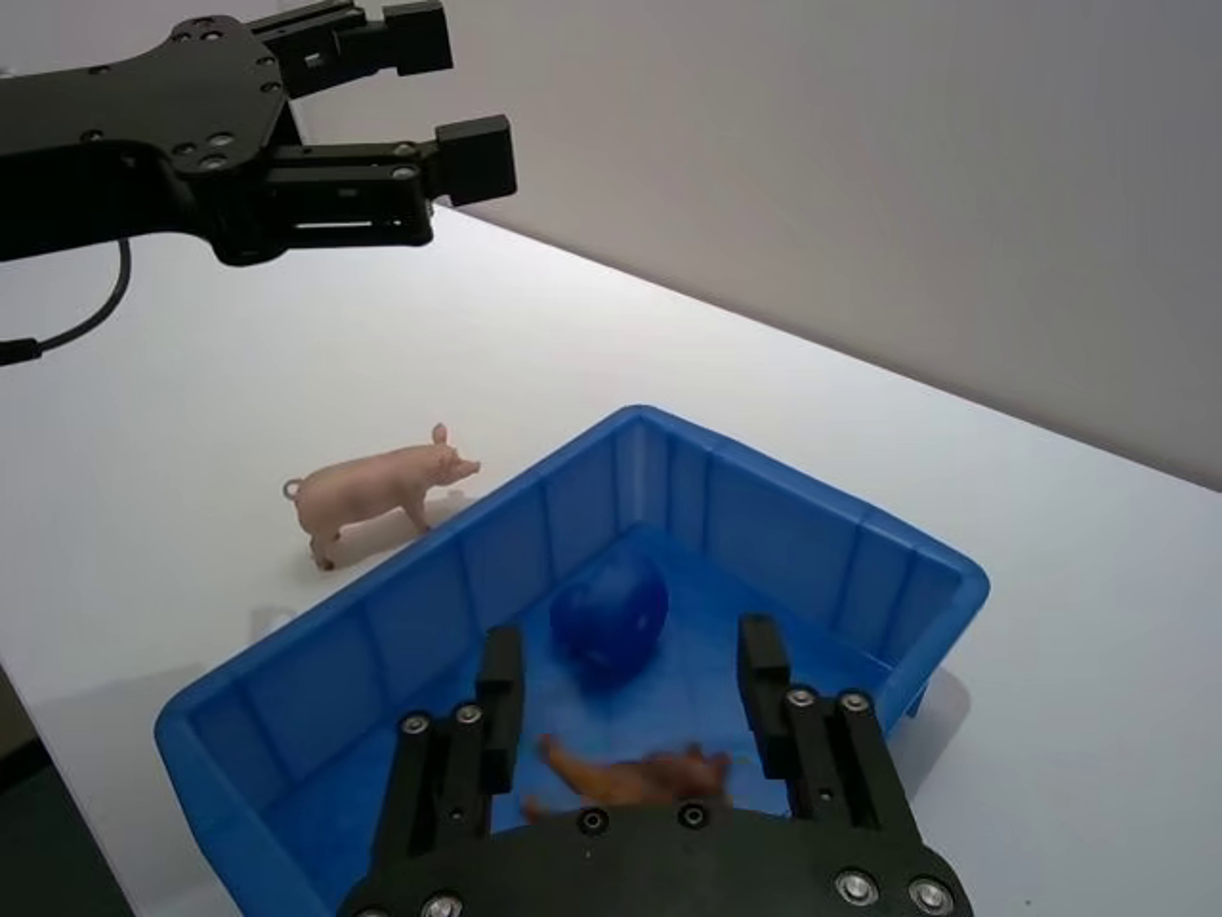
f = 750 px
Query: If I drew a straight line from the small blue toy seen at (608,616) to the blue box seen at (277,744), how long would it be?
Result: About 13.2cm.
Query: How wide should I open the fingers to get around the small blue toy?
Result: About 4.9cm.
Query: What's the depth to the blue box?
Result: About 27.1cm.
